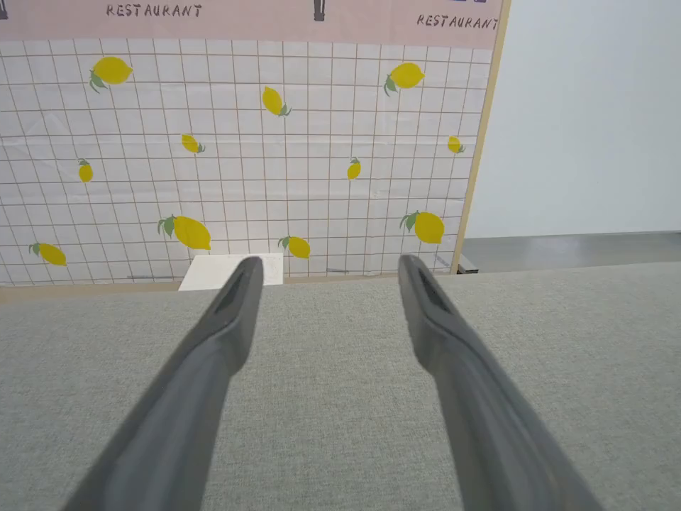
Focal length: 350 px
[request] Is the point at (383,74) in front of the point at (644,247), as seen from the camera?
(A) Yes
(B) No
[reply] (A)
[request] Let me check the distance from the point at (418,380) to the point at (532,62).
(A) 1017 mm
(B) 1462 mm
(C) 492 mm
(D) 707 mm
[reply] (A)
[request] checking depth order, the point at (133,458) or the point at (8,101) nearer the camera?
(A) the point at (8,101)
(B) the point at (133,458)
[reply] (B)
